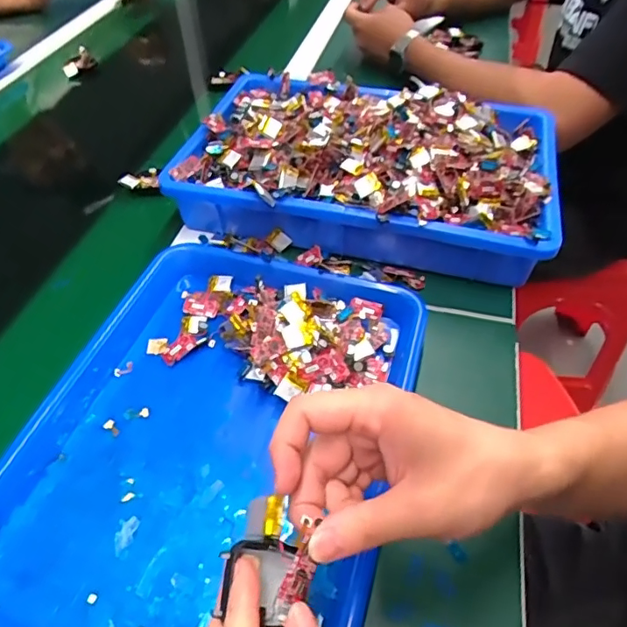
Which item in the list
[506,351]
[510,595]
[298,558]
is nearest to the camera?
[298,558]

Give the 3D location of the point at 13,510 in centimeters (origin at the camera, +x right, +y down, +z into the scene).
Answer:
(-19.5, 12.8, 34.1)

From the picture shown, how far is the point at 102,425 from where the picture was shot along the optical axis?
1.278 ft

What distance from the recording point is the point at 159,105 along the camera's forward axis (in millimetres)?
1467

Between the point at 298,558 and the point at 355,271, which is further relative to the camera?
the point at 355,271

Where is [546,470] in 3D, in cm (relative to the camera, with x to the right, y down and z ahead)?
(11.7, 7.9, 26.2)

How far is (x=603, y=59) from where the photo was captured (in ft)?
1.84

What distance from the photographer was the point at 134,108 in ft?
4.81

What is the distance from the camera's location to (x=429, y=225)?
44.9cm

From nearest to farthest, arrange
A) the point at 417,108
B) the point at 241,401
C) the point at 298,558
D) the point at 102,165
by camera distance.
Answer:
the point at 298,558 < the point at 241,401 < the point at 417,108 < the point at 102,165

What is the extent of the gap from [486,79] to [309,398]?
23.38 inches

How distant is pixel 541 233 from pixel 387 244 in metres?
0.13

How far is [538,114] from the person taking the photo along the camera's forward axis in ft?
1.87

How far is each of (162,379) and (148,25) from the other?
83.1 cm

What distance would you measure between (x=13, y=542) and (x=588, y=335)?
4.192ft

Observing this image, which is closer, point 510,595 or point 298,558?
point 298,558

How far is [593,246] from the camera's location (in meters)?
0.90

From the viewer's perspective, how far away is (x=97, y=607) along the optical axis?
30.5 cm

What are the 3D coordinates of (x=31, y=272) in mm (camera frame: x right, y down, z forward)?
(-814, -118, 1512)

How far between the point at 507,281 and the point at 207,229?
0.30m

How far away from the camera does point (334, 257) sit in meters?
0.51

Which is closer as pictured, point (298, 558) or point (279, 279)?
point (298, 558)

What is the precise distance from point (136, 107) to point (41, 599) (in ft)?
4.65
